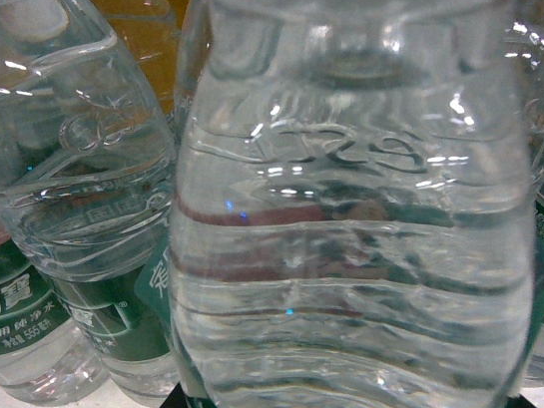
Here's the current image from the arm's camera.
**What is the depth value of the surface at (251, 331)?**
80 mm.

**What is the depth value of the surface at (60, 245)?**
132 mm.

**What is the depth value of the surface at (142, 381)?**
187 mm.

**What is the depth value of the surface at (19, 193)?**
123 mm.

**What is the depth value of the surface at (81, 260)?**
134 mm.

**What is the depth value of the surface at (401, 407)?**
68 mm.

